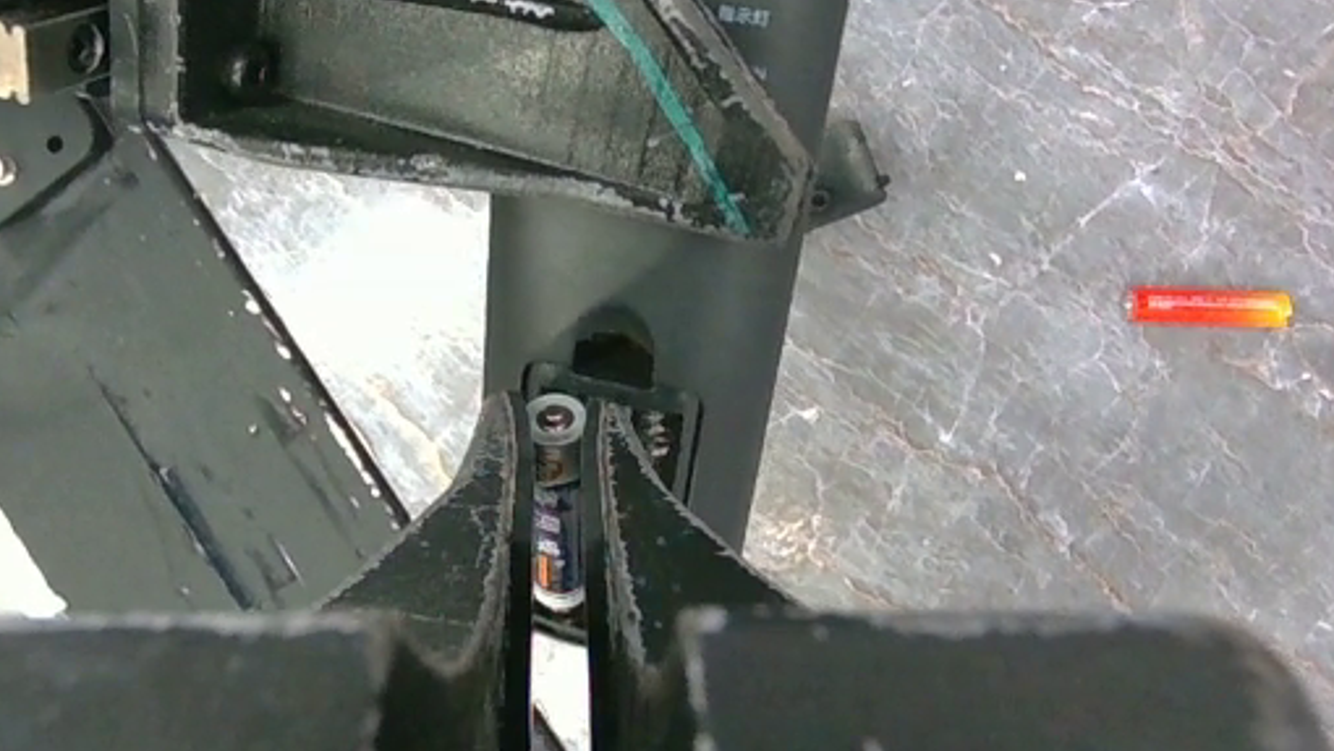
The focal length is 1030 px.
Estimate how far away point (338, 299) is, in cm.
33.7
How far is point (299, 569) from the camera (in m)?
0.34
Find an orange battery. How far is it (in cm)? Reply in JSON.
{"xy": [1162, 307], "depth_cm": 29.7}
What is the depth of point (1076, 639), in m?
0.03
